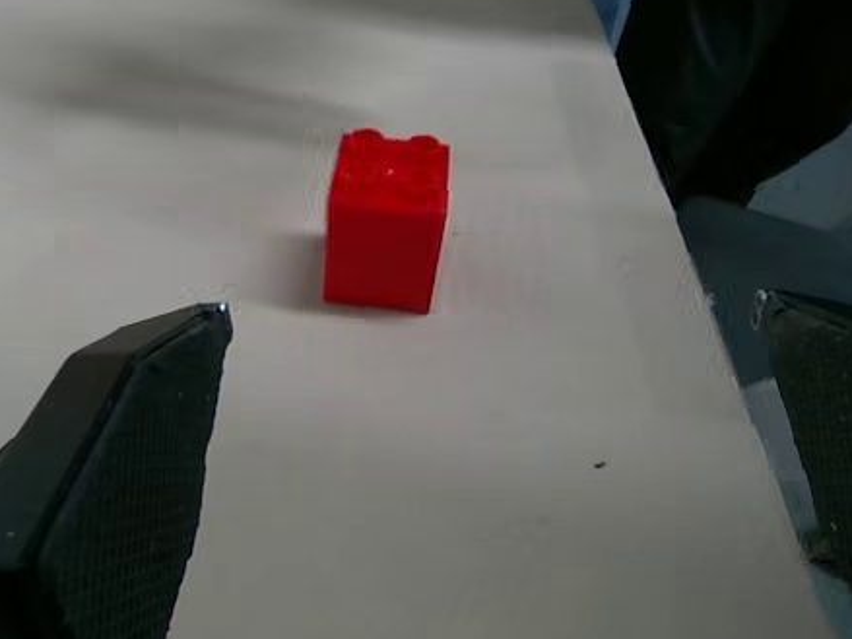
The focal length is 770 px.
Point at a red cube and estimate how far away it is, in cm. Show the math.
Location: (391, 185)
Edges: (376, 305), (395, 141)
Apparent size = sqrt((395 - 376)^2 + (305 - 141)^2) = 165 px
Actual size ≈ 4.5 cm
Depth = focal length * actual size / apparent size = 770 * 4.5 / 165 = 21.0 cm
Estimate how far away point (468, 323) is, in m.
0.22
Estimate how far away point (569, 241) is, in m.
0.25
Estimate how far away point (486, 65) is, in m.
0.33
